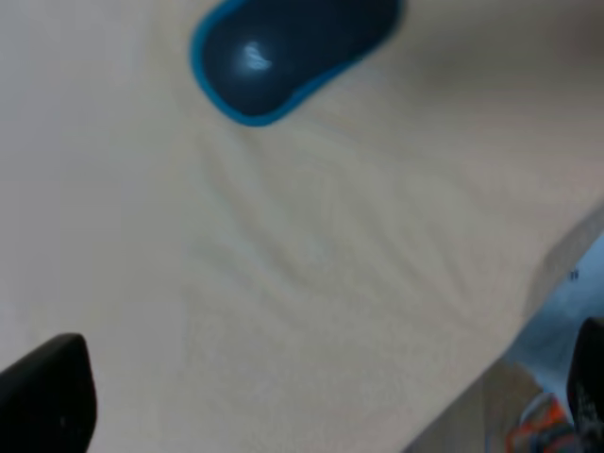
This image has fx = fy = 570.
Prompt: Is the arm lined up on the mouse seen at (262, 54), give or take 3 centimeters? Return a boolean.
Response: false

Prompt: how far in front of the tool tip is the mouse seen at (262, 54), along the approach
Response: Looking down the gripper's axis, the fingertips are behind the mouse seen at (262, 54) by 147 millimeters.

